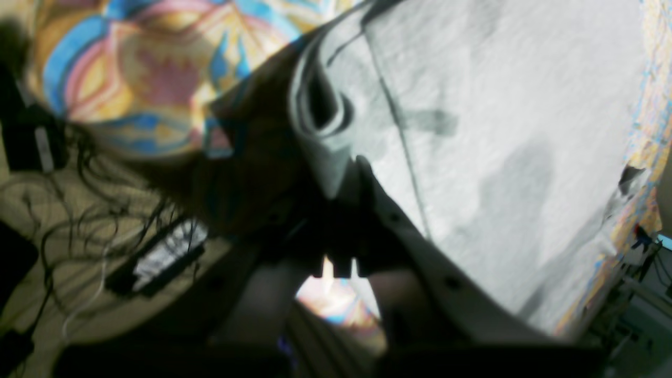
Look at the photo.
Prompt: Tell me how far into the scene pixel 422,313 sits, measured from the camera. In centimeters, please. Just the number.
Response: 6.5

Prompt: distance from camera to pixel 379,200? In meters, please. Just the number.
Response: 0.092

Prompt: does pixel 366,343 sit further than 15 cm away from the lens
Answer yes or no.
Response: Yes

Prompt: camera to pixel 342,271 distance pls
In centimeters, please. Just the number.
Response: 10.1

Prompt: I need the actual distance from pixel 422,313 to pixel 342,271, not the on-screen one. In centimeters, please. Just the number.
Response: 4.0

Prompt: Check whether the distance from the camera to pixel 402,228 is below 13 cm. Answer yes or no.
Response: Yes

